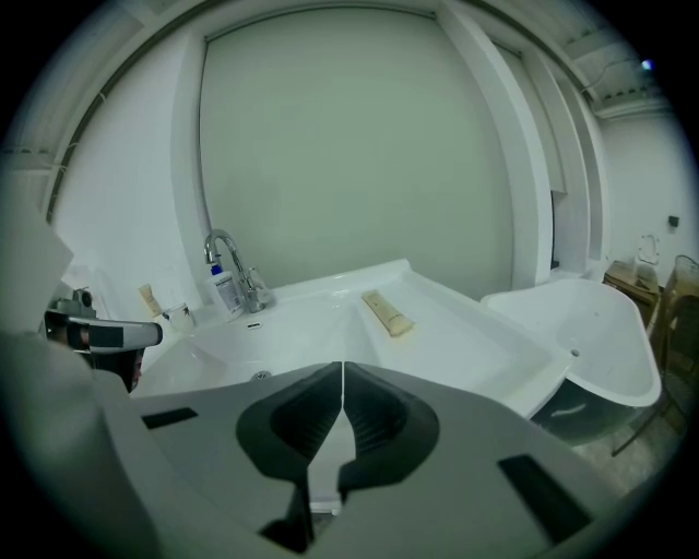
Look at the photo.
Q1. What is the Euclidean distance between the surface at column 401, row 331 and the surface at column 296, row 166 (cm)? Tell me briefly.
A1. My estimate is 65.2 centimetres.

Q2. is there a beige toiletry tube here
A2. Yes

